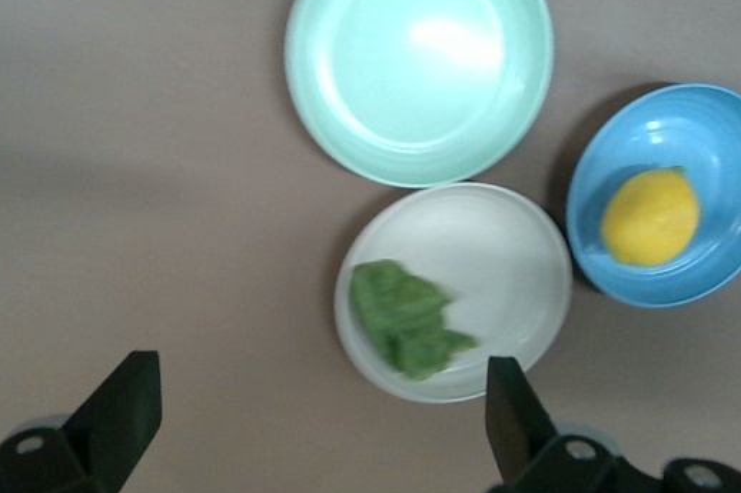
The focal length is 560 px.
- If a sorter got both items wrong, which would it have put in the 'small' bin: the blue plate at <700, 127> or the lemon?
- the blue plate
- Would a gripper entering from the left border of the photo reach the lemon sooner than one entering from the right border?
- no
- Should a claim that the lemon takes up less space than the blue plate at <700, 127> be corrected?
- no
